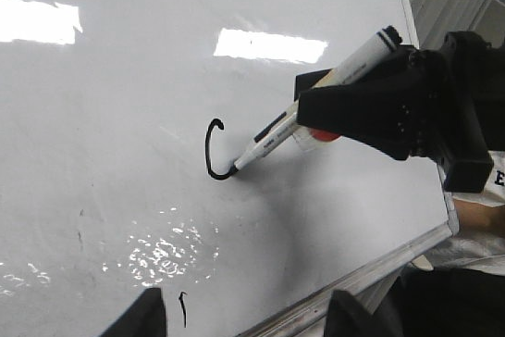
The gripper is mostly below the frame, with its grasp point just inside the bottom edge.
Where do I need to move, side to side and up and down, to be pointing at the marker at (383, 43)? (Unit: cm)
7.9 to the right, then 5.9 up
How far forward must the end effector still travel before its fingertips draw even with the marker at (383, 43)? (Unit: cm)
17.6
